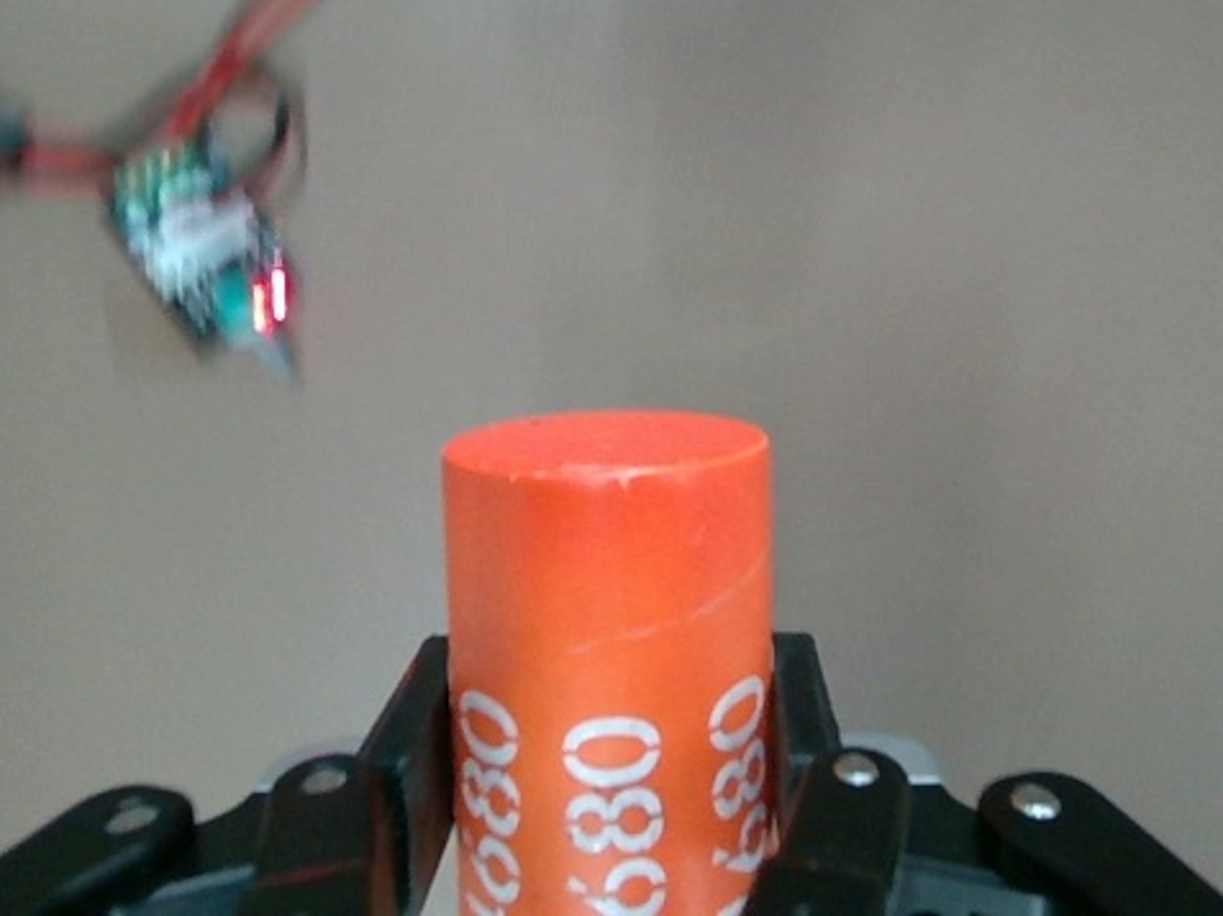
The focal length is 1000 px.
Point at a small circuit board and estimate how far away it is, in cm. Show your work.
Position in the image: (203, 247)
Endpoints: (143, 154), (289, 374)
Apparent size = sqrt((289 - 143)^2 + (374 - 154)^2) = 264 px
Real size: about 7.2 cm
Depth = focal length * real size / apparent size = 1000 * 7.2 / 264 = 27.3 cm
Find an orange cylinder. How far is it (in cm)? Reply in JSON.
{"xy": [608, 532], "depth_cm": 11.7}
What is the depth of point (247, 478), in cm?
29.5
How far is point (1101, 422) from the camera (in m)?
0.304
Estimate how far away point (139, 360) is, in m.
0.287
